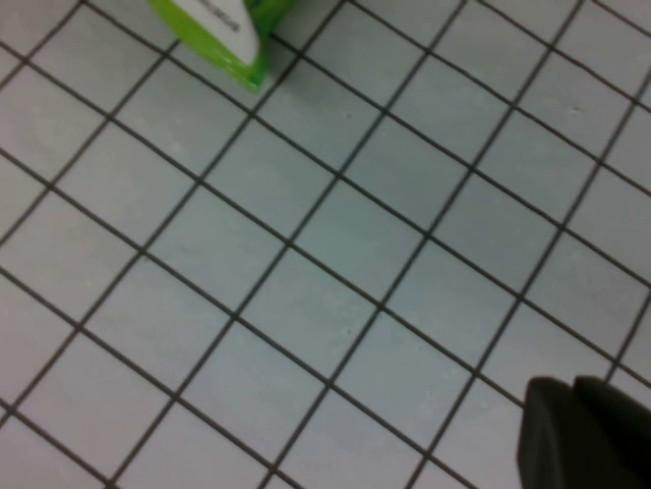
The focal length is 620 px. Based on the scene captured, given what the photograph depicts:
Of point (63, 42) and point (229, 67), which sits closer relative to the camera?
point (229, 67)

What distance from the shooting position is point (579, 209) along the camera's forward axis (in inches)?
10.88

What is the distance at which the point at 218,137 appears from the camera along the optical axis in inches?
10.57

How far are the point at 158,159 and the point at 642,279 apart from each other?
215mm

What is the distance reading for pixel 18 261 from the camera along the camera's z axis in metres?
0.247

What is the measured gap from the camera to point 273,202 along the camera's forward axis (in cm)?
26.4

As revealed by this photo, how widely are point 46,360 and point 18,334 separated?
1.5 centimetres

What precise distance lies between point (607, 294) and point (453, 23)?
0.470 feet

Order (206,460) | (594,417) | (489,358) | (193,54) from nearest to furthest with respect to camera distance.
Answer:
(594,417)
(206,460)
(489,358)
(193,54)

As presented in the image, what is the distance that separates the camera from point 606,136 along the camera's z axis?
0.288m

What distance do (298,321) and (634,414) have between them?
0.538ft

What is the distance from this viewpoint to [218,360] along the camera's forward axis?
245mm

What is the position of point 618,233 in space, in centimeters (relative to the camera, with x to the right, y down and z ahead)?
(13.1, -1.1, 27.5)

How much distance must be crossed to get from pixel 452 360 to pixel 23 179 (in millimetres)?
191

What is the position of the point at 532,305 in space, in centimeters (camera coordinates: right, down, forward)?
(8.9, 2.0, 26.3)

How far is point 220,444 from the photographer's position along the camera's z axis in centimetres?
23.7

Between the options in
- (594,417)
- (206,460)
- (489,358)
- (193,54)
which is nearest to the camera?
(594,417)

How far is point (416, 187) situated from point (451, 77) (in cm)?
5.8

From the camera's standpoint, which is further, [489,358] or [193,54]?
[193,54]

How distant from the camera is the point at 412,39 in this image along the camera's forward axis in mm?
291

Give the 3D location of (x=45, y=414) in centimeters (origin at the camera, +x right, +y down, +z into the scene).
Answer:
(-10.4, 5.9, 23.4)

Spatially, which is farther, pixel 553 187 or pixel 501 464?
pixel 553 187

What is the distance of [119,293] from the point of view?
0.248 meters
